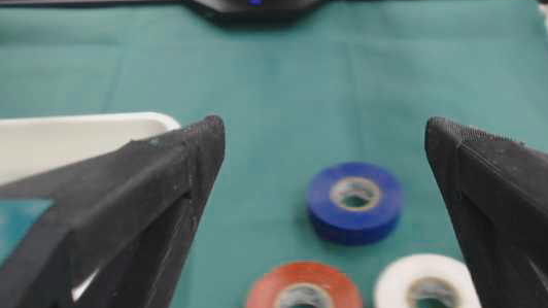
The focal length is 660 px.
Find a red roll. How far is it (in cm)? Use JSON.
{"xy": [301, 282], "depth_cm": 44.1}
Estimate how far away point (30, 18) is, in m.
0.76
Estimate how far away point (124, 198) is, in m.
0.10
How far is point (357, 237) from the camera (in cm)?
48.6
